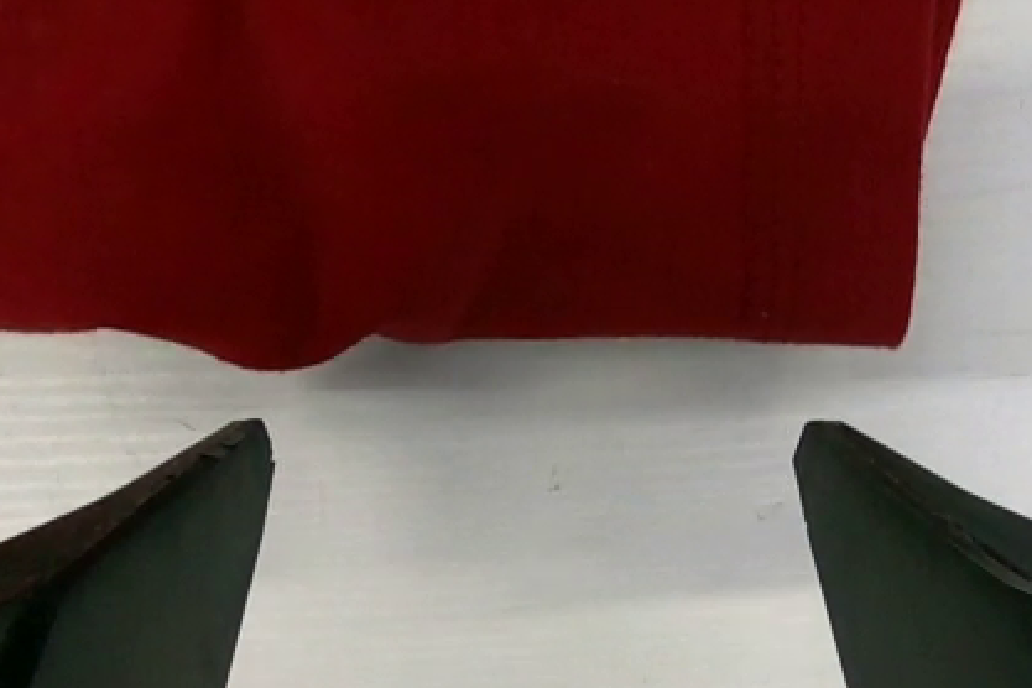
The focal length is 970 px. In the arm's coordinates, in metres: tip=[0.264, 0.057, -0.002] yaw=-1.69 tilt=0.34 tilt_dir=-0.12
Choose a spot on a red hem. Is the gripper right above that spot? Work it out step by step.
Red hem: pixel (558, 179)
Where the gripper would land: (519, 379)
Gap right in the image ≈ 0.006 m
Gap up in the image ≈ 0.041 m
Image right, in the arm's axes = (cos(yaw), sin(yaw)) = (cos(-1.69), sin(-1.69)) = (-0.119, -0.993)
Image up, in the arm's axes = (-sin(yaw), cos(yaw)) = (0.993, -0.119)
Move = gap right × image right + gap up × image up = 0.006 × (-0.119, -0.993) + 0.041 × (0.993, -0.119) = (0.040, -0.011) m
Target = tip + move = (0.264, 0.057) + (0.040, -0.011) = (0.304, 0.046) m
Distance to move = √(0.040² + (-0.011)²) = 0.041 m
Lined up (within 0.02 m)? 0.041 ≥ 0.02, so no
